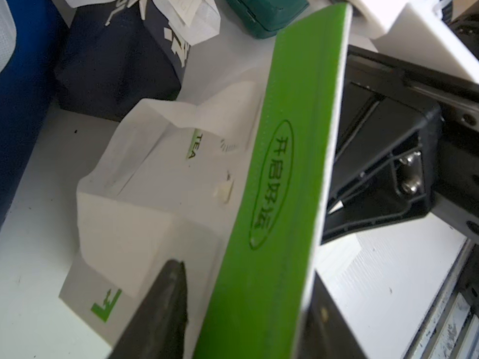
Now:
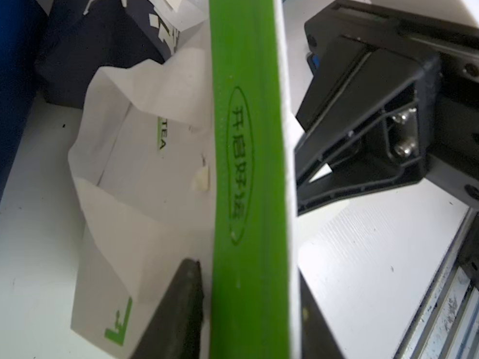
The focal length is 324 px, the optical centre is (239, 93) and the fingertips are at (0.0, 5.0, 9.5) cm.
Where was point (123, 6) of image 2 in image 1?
[141, 19]
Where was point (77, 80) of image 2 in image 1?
[93, 87]
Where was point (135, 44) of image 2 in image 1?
[150, 55]
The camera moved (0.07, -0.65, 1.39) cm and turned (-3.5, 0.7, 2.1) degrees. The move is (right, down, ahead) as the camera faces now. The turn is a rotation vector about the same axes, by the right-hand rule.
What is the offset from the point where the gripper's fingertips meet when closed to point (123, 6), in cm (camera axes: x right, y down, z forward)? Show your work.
Same point in image 1: (141, 19)
Lens distortion: small
Without the rotation = (141, 19) rotated by (3.5, -0.7, -2.1) degrees = (132, 1)
Parallax in x = 132 - 123 = 9 px, too small to triangulate
Depth by eye ~ 18.7 cm
Right of the camera ~ -6.7 cm
Down from the camera ~ -4.7 cm
From the fingertips = (right, down, depth) - fingertips = (-6.7, -4.7, 18.7) - (0.0, 5.0, 9.5) = (-6.7, -9.7, 9.2) cm
Between the fingers? no
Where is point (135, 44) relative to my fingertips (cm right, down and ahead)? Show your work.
Same point in image 1: (150, 55)
Lens distortion: small
Without the rotation = (150, 55) rotated by (3.5, -0.7, -2.1) degrees = (143, 38)
Parallax in x = 143 - 135 = 8 px, too small to triangulate
Depth by eye ~ 21.3 cm
Right of the camera ~ -6.9 cm
Down from the camera ~ -3.0 cm
From the fingertips = (right, down, depth) - fingertips = (-6.9, -3.0, 21.3) - (0.0, 5.0, 9.5) = (-6.9, -8.0, 11.8) cm
Between the fingers? no
